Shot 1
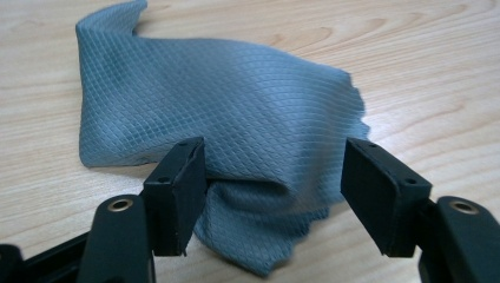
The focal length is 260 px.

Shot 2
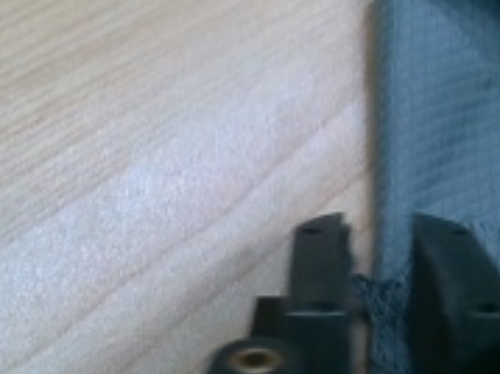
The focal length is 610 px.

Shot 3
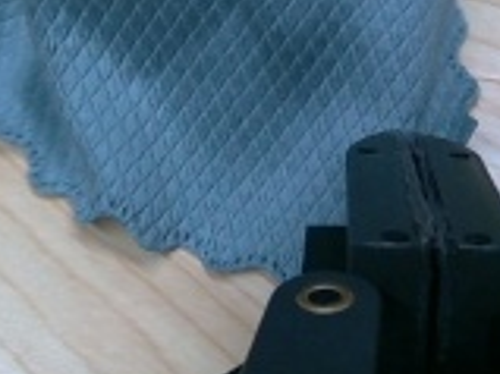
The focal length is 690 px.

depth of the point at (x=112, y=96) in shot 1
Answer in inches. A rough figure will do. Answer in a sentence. The distance from the camera to the point at (x=112, y=96) in shot 1 is 5 in.
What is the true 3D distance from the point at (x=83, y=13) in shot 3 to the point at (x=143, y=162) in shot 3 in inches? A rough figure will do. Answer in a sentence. As the crow flies, the point at (x=83, y=13) in shot 3 to the point at (x=143, y=162) in shot 3 is 1 in.
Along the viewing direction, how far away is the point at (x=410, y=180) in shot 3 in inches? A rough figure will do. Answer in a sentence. The camera is separated from the point at (x=410, y=180) in shot 3 by 3 in.
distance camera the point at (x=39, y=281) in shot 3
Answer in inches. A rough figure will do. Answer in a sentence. The point at (x=39, y=281) in shot 3 has a depth from the camera of 5 in.
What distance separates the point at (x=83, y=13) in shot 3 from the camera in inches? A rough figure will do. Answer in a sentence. The range from the camera to the point at (x=83, y=13) in shot 3 is 4 in.
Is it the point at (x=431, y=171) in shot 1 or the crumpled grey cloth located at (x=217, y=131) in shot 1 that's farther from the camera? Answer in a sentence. Comparing the point at (x=431, y=171) in shot 1 with the crumpled grey cloth located at (x=217, y=131) in shot 1, the object at greater depth is the point at (x=431, y=171) in shot 1.
